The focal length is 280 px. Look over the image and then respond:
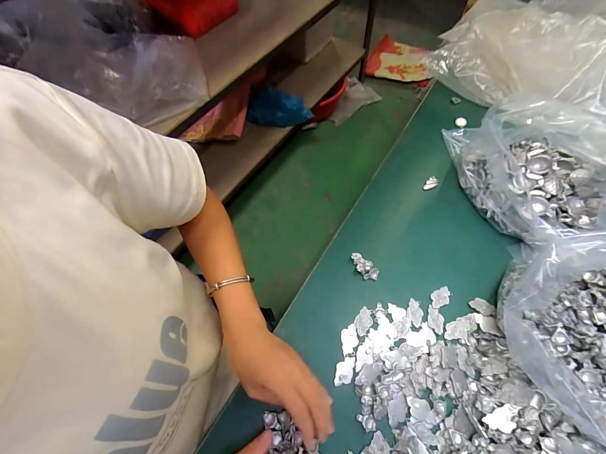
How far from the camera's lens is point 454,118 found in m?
0.554

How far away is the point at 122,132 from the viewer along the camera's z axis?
23.0cm

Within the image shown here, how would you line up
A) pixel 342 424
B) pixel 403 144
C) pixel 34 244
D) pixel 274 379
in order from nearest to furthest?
1. pixel 34 244
2. pixel 274 379
3. pixel 342 424
4. pixel 403 144

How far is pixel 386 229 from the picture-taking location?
17.57 inches

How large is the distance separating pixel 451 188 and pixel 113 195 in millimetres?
492

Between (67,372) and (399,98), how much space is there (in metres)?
1.747

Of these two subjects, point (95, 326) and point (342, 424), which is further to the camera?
point (342, 424)

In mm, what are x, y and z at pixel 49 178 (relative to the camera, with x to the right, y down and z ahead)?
(-156, -30, 171)

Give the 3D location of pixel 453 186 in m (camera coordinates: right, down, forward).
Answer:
(0.266, -0.072, 0.489)

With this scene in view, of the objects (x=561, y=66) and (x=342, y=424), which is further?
(x=561, y=66)

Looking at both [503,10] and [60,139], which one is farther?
[503,10]

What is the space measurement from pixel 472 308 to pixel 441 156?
0.276m

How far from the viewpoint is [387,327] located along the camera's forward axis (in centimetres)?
37.3

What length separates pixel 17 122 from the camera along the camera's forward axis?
6.23 inches

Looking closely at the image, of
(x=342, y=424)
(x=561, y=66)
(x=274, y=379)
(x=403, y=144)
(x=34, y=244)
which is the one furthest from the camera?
(x=561, y=66)

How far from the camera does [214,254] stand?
0.349 metres

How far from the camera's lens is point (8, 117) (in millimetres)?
155

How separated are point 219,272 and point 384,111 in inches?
58.07

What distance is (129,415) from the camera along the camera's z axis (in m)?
0.191

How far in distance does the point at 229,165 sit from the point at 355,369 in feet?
3.479

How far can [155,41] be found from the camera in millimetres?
852

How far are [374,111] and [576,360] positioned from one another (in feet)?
4.820

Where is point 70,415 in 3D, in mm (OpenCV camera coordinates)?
(-142, 115, 169)
